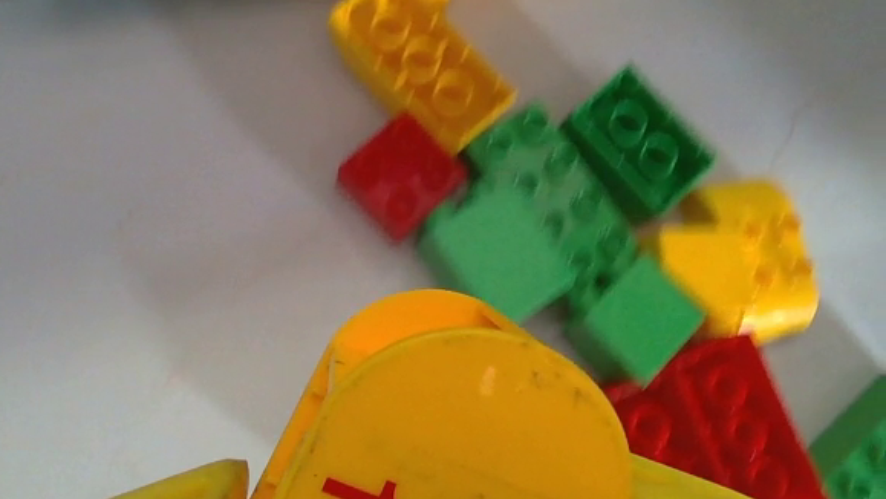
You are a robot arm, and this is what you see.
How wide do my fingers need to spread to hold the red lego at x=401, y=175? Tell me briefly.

roughly 0.032m

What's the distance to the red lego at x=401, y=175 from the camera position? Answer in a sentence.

The camera is 0.199m from the red lego at x=401, y=175.

